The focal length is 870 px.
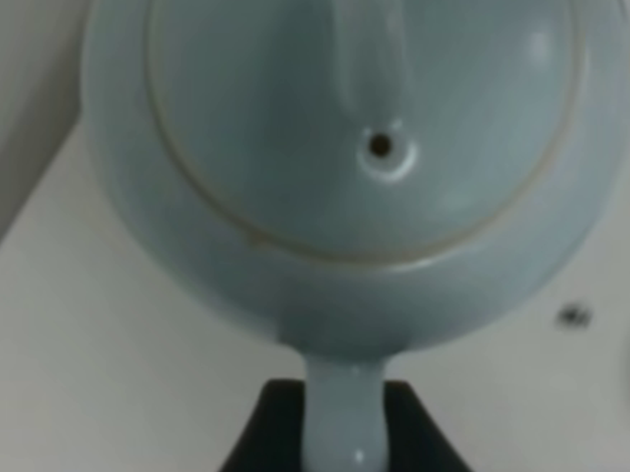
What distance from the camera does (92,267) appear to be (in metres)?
0.334

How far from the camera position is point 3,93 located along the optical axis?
14.26 inches

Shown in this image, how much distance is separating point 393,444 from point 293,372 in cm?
20.6

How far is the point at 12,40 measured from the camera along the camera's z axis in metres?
0.352

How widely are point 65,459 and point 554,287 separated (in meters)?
0.187

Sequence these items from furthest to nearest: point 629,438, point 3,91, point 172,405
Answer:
point 3,91
point 172,405
point 629,438

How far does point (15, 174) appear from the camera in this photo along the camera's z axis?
14.40 inches

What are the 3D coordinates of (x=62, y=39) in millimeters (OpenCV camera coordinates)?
(-106, -83, 365)

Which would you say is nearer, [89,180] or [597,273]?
[597,273]

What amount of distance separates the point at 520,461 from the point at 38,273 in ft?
0.627

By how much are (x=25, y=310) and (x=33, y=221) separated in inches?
1.37

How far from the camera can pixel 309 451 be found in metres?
0.099

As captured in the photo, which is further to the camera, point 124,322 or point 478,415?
point 124,322

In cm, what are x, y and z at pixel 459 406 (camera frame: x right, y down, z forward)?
(4.8, 5.6, 28.9)

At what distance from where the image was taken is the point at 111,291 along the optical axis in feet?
1.084

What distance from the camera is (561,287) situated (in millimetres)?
283

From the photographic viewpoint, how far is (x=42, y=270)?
13.39 inches
